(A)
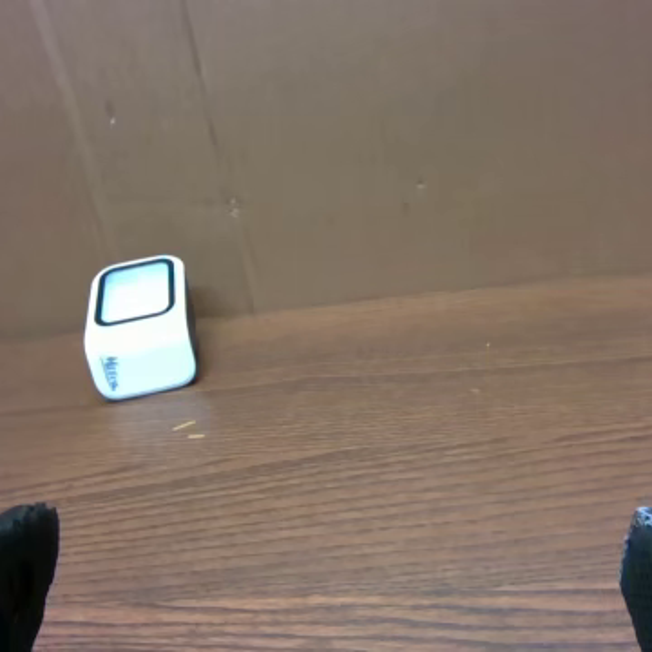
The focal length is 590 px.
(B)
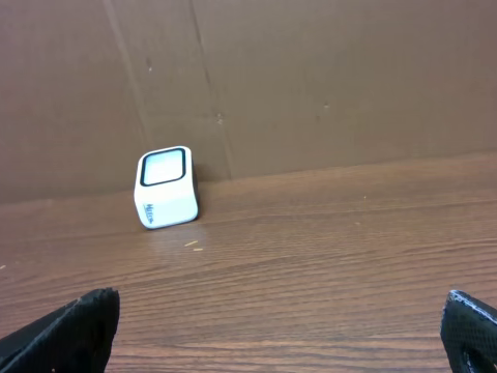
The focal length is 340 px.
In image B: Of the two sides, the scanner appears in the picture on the left.
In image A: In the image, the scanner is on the left.
